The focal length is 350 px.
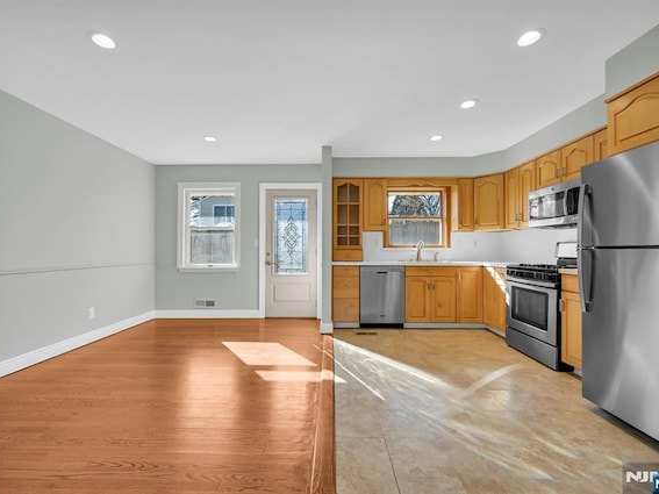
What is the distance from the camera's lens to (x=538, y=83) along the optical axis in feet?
9.87

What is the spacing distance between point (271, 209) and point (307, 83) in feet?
9.78

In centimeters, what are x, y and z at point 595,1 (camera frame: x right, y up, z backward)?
(152, 141, -204)

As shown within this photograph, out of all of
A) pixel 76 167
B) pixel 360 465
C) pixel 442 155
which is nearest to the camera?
pixel 360 465

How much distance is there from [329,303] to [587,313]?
291cm

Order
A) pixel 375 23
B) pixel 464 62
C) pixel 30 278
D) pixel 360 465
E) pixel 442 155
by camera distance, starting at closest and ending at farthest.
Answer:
pixel 360 465
pixel 375 23
pixel 464 62
pixel 30 278
pixel 442 155

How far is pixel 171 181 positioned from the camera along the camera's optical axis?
5707mm

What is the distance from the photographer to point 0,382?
289 cm

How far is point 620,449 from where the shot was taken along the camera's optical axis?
6.63ft

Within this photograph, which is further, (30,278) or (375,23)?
(30,278)

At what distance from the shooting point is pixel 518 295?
3.97m

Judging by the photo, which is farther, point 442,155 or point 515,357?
point 442,155

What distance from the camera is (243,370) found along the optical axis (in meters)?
3.21

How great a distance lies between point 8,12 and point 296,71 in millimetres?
1789

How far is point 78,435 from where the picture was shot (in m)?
2.09

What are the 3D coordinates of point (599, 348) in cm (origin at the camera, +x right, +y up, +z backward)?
(181, -68, -239)

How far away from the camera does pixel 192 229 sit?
19.0 ft

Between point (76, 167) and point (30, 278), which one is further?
point (76, 167)

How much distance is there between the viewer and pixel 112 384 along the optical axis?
289 cm

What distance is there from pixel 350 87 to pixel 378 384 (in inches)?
99.9

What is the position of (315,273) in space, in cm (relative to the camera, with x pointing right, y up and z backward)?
(-23, -44, -571)

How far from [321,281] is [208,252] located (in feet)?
6.81

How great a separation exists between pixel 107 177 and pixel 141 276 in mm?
1544
